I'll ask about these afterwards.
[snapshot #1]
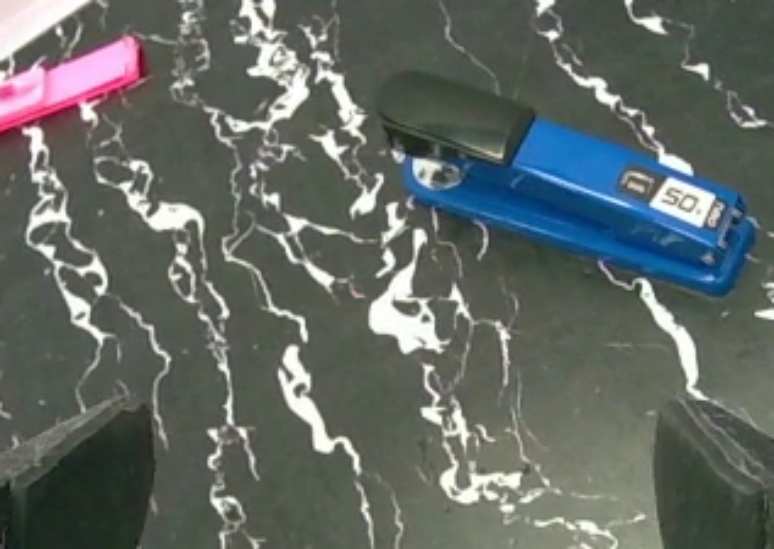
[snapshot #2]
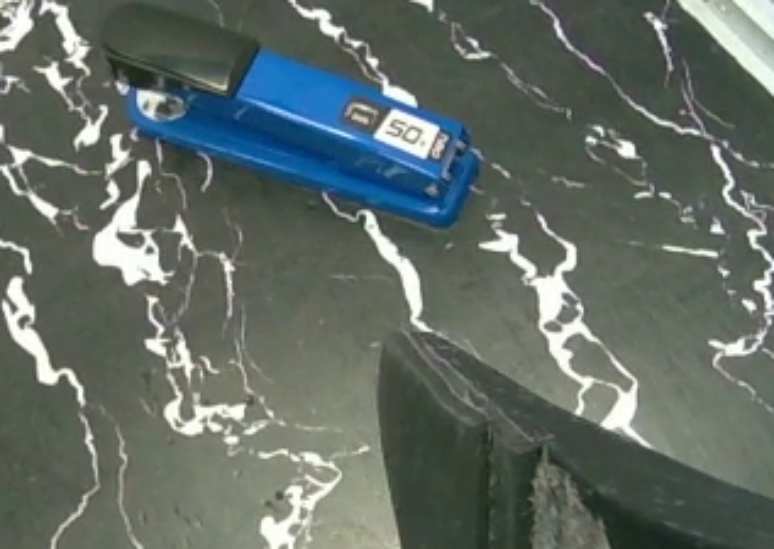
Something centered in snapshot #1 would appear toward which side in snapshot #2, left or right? left
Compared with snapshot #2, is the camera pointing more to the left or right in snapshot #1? left
